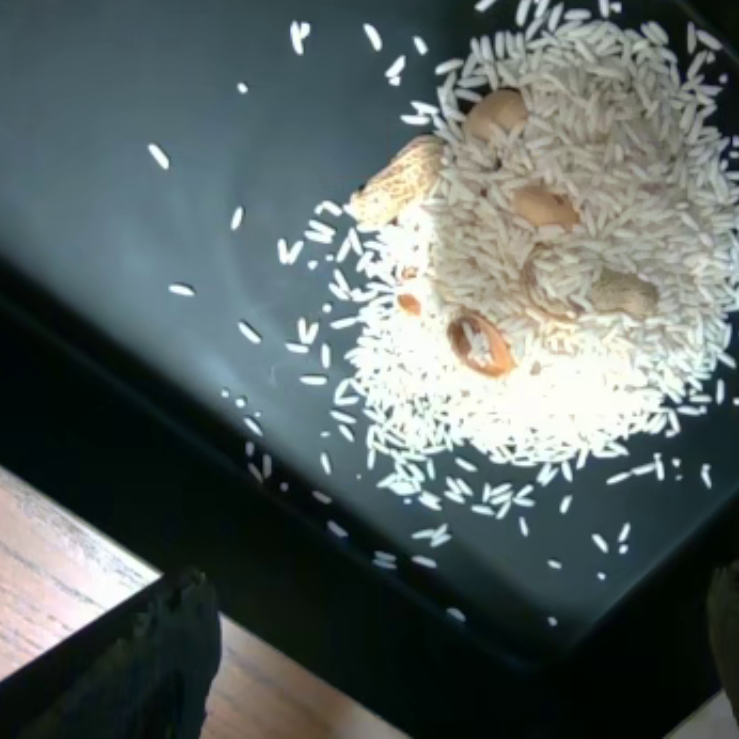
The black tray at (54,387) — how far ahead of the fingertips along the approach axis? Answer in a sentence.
The remaining forward travel before the fingers are even with the black tray at (54,387) is 8.2 centimetres.
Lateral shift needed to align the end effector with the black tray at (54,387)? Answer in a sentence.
The side-to-side move that centers the gripper on the black tray at (54,387) is 10.2 centimetres to the left.
